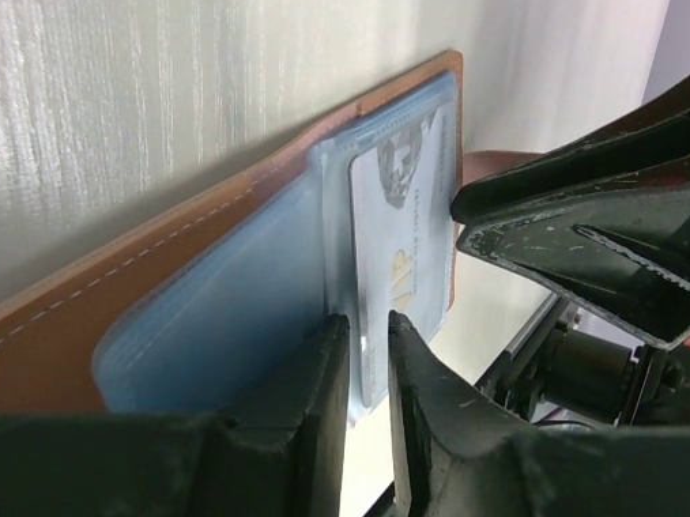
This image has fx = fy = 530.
the point at column 565, row 407 distance to camera = 16.2 inches
the point at column 535, row 36 vs the point at column 86, row 222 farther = the point at column 535, row 36
farther one between the point at column 413, row 95 and the point at column 538, row 25 = the point at column 538, row 25
straight-line distance the point at column 565, row 407 to the point at column 86, row 222 = 16.2 inches
the point at column 26, row 85 z distance from camera = 2.8 inches
the point at column 362, row 148 depth from viewpoint = 5.0 inches
